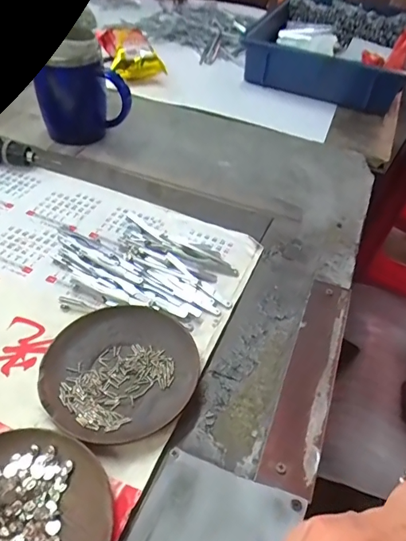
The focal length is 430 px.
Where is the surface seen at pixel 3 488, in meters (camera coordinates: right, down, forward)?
(-0.122, 0.133, 0.260)

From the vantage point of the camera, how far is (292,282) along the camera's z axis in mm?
421

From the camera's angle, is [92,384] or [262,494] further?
[92,384]

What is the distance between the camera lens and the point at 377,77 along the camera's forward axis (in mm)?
707

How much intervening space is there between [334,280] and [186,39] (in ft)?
2.44

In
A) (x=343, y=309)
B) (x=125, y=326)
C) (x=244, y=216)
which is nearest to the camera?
(x=125, y=326)

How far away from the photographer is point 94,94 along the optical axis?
1.847 ft

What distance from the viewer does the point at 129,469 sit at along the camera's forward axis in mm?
284

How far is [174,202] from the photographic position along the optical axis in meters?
0.51

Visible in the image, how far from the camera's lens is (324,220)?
19.77 inches

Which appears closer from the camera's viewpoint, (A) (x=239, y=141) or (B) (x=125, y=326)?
(B) (x=125, y=326)

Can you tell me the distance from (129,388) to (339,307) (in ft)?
0.67

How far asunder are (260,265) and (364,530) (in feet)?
0.93

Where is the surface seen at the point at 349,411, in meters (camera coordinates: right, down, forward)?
(0.311, 0.299, 0.903)

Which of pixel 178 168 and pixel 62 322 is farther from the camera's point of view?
pixel 178 168

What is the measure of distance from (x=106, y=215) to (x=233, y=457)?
296 millimetres

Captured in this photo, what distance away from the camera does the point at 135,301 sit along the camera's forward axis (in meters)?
0.38

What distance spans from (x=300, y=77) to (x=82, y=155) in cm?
42.5

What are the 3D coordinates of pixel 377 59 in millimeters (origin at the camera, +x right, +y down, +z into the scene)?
(338, -408, 824)

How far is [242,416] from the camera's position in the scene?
1.048 ft

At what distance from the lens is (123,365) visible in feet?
1.10

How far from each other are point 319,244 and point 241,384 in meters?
0.20

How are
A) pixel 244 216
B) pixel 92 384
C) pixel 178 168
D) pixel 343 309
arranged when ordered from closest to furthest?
pixel 92 384 < pixel 343 309 < pixel 244 216 < pixel 178 168
